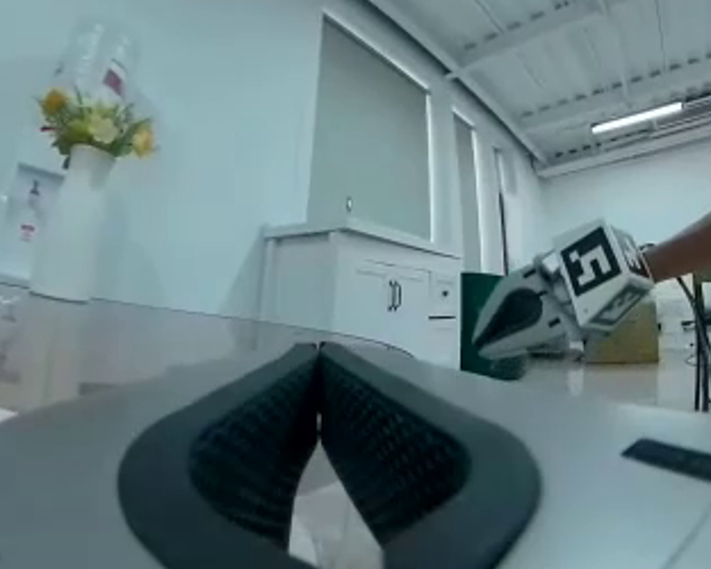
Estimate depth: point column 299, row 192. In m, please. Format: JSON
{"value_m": 1.72}
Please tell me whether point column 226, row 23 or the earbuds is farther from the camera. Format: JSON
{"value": null}
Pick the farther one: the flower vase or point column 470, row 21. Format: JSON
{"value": "point column 470, row 21"}
